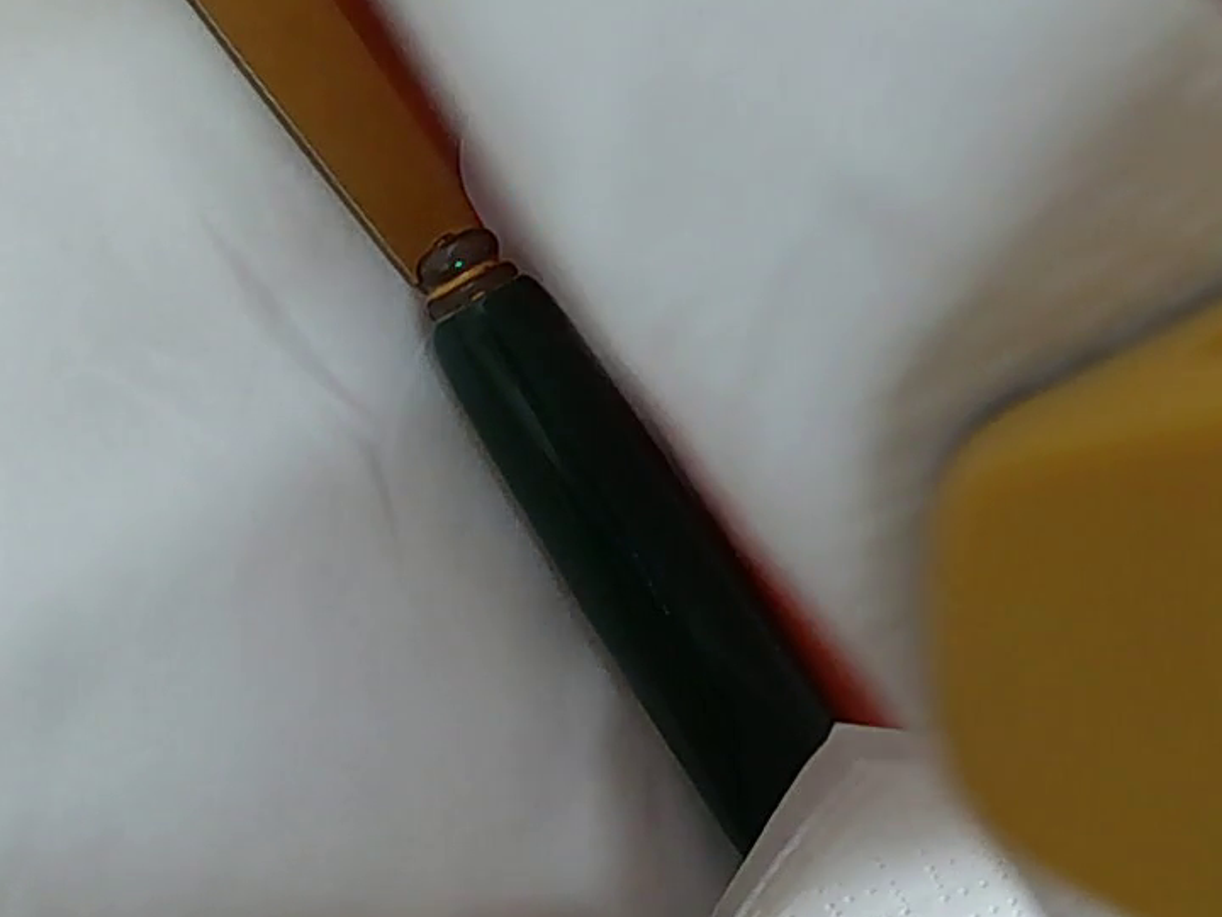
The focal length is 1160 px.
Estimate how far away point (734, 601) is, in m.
0.091
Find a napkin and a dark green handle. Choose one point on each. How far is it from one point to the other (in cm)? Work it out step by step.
Napkin: at (134, 739), depth ≈ 7.2 cm
Dark green handle: at (662, 588), depth ≈ 8.9 cm
Offset across the image ≈ 3.8 cm
Depth offset = 8.9 - 7.2 = 1.7 cm
Total distance = √(offset across the image² + depth offset²) = √(3.8² + 1.7²) = 4.2 cm
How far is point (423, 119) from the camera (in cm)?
8.7
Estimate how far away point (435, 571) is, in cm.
8.6
